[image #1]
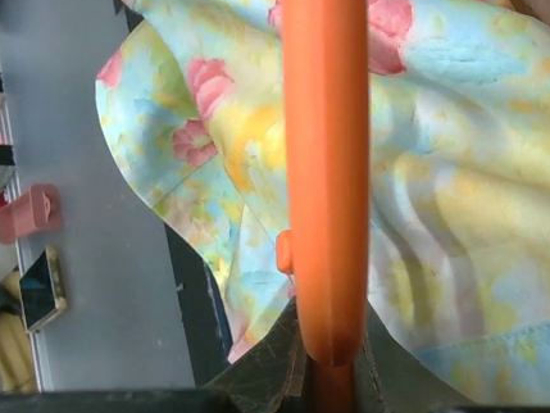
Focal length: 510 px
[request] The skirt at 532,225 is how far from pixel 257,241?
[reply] about 158 mm
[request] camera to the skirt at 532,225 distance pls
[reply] about 132 mm
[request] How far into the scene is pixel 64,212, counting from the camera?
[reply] about 583 mm
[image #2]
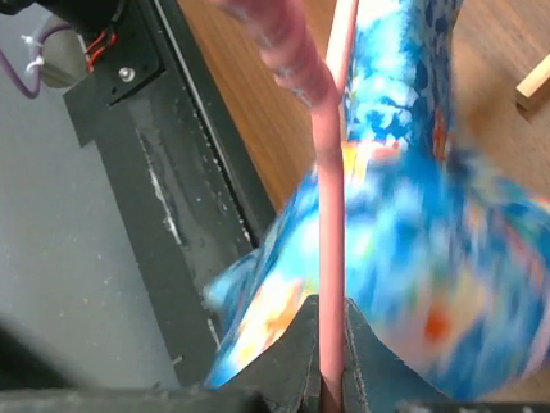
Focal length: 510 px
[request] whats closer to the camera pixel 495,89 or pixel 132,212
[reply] pixel 495,89
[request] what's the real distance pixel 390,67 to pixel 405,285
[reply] about 82 mm
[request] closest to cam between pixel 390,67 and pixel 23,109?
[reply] pixel 390,67
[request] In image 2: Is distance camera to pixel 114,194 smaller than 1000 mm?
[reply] yep
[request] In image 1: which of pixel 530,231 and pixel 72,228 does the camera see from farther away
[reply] pixel 72,228
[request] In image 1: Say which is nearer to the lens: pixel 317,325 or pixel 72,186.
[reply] pixel 317,325
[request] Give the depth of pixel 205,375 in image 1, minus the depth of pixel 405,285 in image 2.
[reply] 190 mm
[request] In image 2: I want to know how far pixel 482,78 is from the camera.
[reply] about 371 mm
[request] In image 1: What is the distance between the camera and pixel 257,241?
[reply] about 267 mm
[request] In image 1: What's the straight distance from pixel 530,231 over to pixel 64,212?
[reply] about 541 mm
